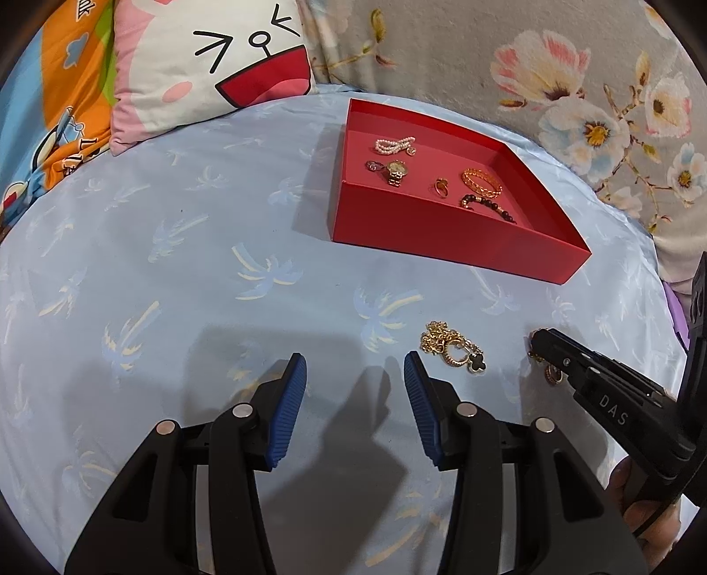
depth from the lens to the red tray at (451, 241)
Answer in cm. About 18.5cm
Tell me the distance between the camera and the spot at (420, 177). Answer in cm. About 27.8cm
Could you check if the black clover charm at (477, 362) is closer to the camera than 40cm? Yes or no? Yes
